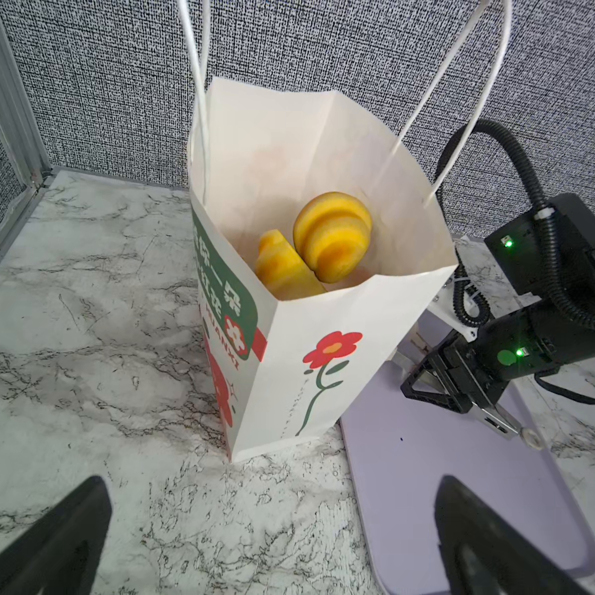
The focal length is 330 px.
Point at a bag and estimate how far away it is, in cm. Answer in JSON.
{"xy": [278, 147], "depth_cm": 30.4}
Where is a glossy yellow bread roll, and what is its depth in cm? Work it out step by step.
Position in the image: (335, 224)
Edge pixels: (308, 203), (358, 263)
Size in pixels = sqrt((358 - 308)^2 + (263 - 203)^2) = 78 px
True size: about 5.6 cm
Distance = focal length * true size / size in pixels = 330 * 5.6 / 78 = 23.7 cm
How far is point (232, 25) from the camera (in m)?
0.445
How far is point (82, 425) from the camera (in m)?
0.340
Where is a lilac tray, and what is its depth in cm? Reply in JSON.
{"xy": [411, 443], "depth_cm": 39.1}
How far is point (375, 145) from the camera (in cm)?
25.7
